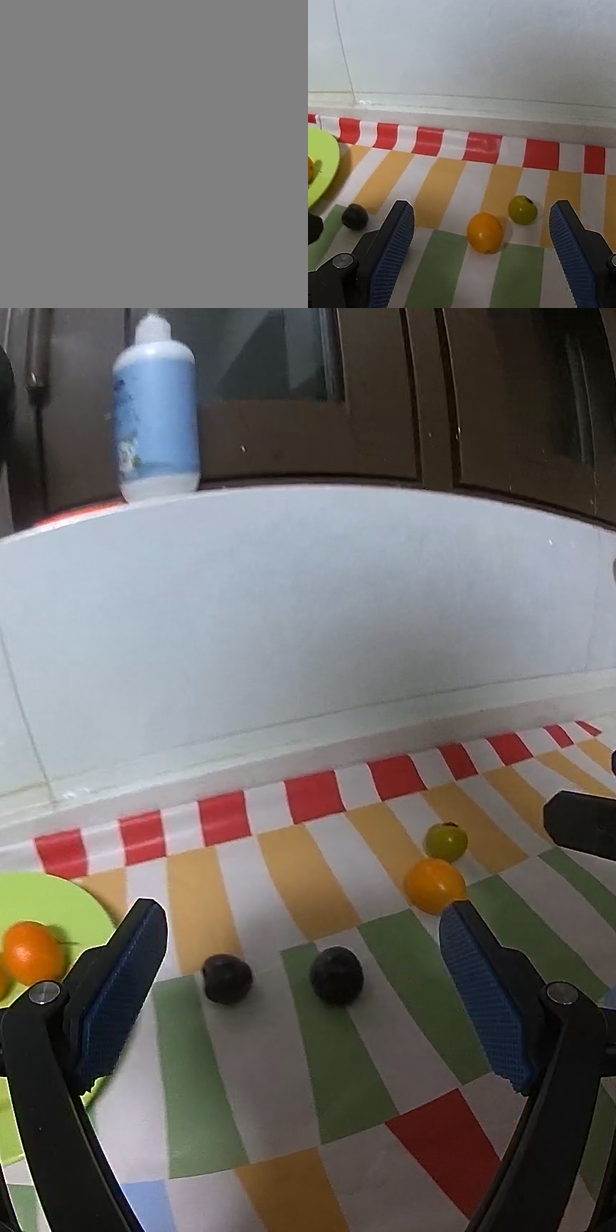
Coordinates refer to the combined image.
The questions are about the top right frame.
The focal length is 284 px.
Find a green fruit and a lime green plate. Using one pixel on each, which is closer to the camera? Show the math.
Green fruit: at (522, 210), depth ≈ 25.6 cm
Lime green plate: at (317, 154), depth ≈ 35.2 cm
Depths: 25.6 < 35.2
Answer: green fruit
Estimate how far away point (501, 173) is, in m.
0.331
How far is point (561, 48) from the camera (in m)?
0.302
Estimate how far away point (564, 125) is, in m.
0.338
